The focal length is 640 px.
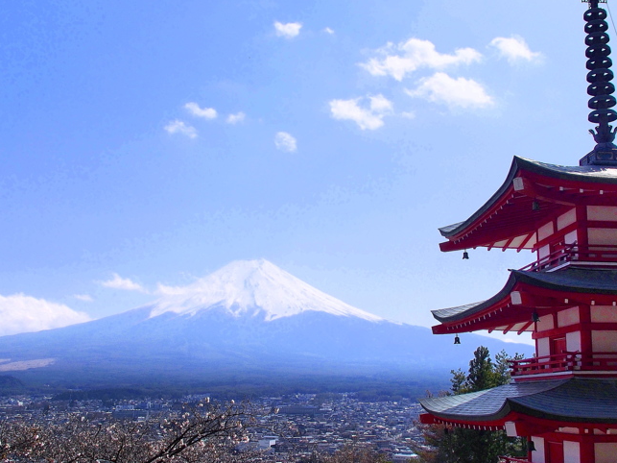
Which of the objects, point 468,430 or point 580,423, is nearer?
point 580,423

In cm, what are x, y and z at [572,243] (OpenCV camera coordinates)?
(477, 22, 1133)

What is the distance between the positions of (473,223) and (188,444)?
29.9 feet

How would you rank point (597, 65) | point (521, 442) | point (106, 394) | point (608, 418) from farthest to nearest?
point (106, 394)
point (521, 442)
point (597, 65)
point (608, 418)

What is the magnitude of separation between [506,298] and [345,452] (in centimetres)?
2180

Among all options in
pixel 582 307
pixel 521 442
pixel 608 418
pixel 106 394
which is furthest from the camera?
pixel 106 394

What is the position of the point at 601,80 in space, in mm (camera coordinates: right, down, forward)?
(6160, -3175, 13181)

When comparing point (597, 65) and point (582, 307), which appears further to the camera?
point (597, 65)

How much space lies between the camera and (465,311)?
12.6 m

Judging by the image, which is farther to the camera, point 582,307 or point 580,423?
point 582,307

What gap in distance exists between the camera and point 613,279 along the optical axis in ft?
34.0

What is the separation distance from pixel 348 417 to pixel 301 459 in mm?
31443

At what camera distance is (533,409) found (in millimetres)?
9006

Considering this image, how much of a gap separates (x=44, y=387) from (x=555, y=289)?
68695 mm

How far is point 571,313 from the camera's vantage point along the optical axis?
1118 cm

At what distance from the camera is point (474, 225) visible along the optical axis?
43.1 feet

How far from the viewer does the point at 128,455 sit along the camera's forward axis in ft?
43.7

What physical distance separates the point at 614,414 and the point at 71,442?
1045 cm

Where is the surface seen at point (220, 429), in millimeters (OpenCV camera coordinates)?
(-766, 1735, 5659)

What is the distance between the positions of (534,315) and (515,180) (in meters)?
2.31

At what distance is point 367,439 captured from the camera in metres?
47.6

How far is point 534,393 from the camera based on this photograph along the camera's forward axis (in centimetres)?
1019

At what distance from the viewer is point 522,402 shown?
9468mm
